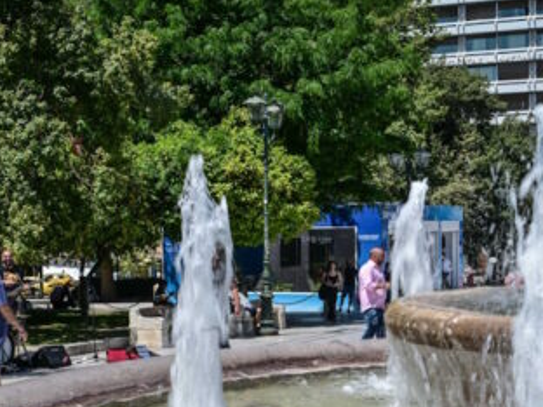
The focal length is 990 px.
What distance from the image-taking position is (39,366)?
48.2 ft

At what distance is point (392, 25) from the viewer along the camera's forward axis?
33.7 m

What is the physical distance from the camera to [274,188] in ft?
80.3

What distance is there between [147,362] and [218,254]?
11.9m

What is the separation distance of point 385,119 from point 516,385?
73.4ft

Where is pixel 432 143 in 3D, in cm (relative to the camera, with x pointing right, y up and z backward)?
(711, 263, -4378)

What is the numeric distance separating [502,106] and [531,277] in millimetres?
44613

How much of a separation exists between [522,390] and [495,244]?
135 feet

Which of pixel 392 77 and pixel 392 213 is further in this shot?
pixel 392 213

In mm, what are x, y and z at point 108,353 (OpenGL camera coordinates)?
(-2337, -2162, -14098)

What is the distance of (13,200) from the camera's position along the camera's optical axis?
19325mm

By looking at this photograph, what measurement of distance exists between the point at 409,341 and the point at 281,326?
17.4m

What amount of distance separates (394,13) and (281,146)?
26.3 ft

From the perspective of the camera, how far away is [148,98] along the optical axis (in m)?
23.0

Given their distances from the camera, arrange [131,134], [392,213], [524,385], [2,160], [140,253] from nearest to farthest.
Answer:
[524,385], [2,160], [131,134], [392,213], [140,253]

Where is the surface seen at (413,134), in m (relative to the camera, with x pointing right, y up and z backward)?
(4.45, 2.14, -31.14)

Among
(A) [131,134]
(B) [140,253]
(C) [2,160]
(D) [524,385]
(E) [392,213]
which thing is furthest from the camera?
(B) [140,253]

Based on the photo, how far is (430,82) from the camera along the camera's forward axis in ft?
136

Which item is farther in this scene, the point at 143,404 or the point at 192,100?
the point at 192,100

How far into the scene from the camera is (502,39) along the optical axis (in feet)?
265

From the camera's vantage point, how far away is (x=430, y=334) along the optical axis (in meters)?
5.74

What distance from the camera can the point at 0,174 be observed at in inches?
763

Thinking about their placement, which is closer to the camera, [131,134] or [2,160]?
[2,160]
